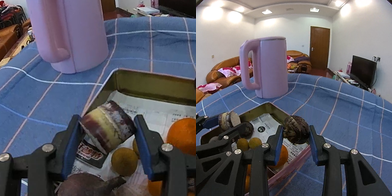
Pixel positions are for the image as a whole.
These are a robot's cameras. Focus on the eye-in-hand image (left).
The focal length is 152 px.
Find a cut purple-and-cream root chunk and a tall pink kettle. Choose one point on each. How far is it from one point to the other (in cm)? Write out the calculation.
Cut purple-and-cream root chunk: at (108, 130), depth ≈ 9.4 cm
Tall pink kettle: at (67, 18), depth ≈ 23.4 cm
Gap in the image plane ≈ 15.3 cm
Depth gap = 23.4 − 9.4 = 14.0 cm
Total distance = √(gap in the image plane² + depth gap²) = √(15.3² + 14.0²) = 20.7 cm
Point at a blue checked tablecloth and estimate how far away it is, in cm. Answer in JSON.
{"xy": [186, 45], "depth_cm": 30.4}
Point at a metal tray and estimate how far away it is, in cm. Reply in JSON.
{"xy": [156, 82], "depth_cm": 19.5}
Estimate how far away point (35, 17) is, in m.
0.179
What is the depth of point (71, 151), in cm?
8.2
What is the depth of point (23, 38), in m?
1.782
